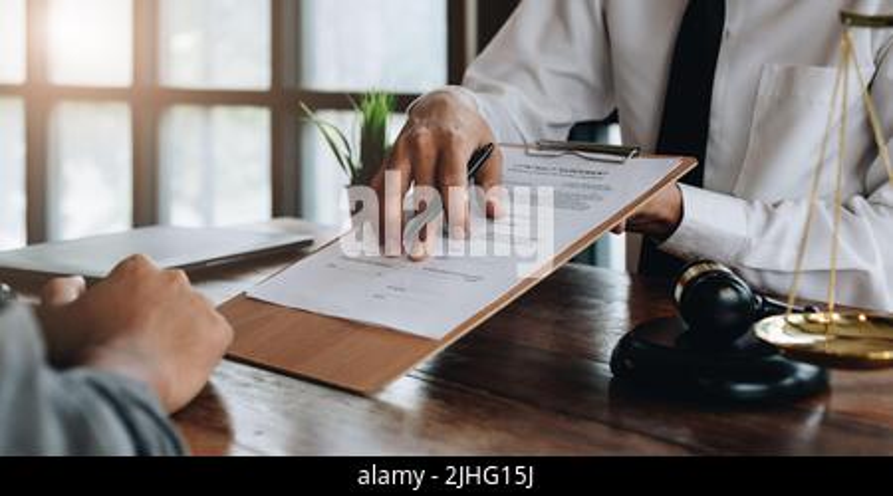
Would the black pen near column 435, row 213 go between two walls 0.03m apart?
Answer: Yes
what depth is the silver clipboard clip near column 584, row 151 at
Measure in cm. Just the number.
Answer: 127
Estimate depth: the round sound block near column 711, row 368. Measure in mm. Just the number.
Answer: 1053
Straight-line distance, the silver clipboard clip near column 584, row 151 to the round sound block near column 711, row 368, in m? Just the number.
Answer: 0.27
